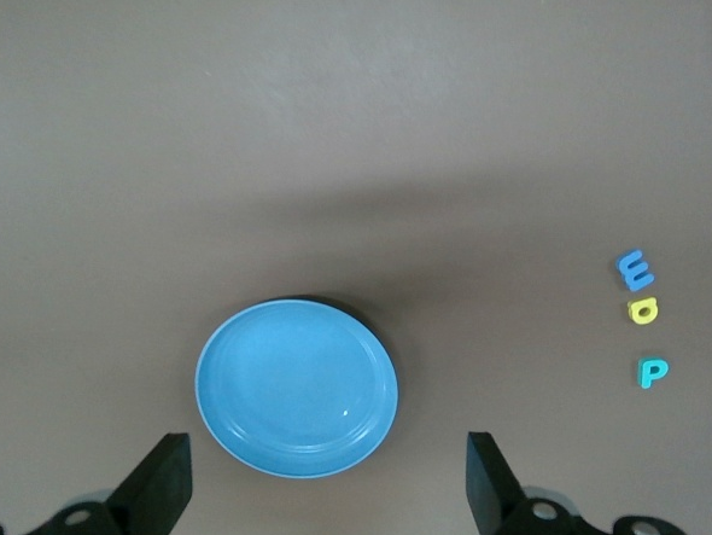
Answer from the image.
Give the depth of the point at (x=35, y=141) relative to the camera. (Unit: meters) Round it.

0.42m from the camera.

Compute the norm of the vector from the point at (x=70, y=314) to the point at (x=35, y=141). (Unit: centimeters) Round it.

roughly 17cm

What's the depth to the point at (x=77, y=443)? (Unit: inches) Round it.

Somewhere near 20in.

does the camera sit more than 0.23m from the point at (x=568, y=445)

Yes.

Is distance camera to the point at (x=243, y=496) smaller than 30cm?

No.

